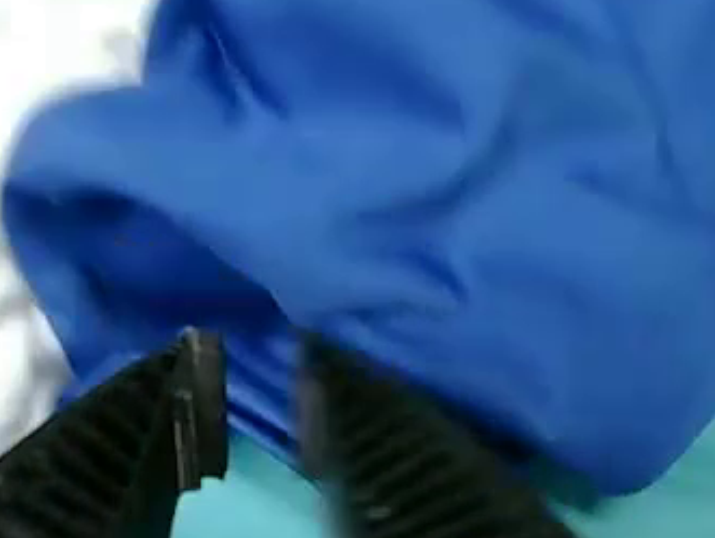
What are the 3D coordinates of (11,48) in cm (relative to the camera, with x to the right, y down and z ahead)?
(-7.7, -4.9, 21.2)

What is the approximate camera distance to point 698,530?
18.5 centimetres

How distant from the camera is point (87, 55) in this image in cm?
21.5

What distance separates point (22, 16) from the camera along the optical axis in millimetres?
213

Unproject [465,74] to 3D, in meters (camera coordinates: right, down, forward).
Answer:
(0.018, -0.032, 0.162)

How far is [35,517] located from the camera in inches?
3.72

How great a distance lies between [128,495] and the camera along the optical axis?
0.324 ft

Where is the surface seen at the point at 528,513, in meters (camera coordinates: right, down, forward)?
(0.016, 0.023, 0.099)

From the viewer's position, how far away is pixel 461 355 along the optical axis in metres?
0.163

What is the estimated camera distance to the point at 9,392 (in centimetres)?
21.4

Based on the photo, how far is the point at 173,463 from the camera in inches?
4.70

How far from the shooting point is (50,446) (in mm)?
105
